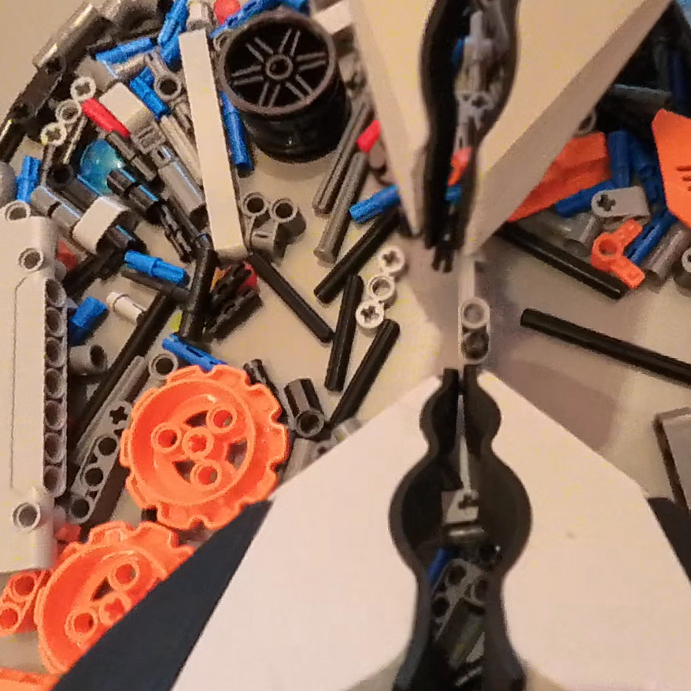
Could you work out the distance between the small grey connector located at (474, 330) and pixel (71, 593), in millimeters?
approx 112 millimeters
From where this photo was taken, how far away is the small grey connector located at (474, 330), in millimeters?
Close to 145 millimeters.
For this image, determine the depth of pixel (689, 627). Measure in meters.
That's 0.064 meters.
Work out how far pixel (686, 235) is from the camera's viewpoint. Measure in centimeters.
Roughly 15.3 centimeters.
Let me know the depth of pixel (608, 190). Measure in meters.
That's 0.160 meters.
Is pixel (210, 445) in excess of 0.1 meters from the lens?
Yes
